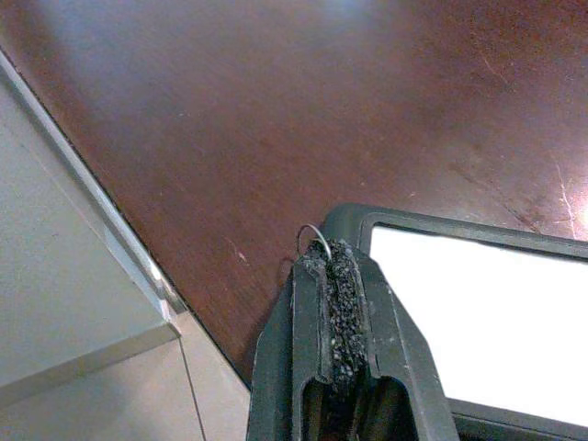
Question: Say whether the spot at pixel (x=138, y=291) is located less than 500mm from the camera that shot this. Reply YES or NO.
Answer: NO.

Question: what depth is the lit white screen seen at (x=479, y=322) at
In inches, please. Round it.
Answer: 4

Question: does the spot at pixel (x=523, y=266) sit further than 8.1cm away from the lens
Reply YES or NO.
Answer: YES.

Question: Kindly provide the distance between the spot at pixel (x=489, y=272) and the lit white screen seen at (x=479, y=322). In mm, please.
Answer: 16

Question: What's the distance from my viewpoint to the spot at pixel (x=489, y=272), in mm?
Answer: 108

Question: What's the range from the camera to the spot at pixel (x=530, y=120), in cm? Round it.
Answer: 16

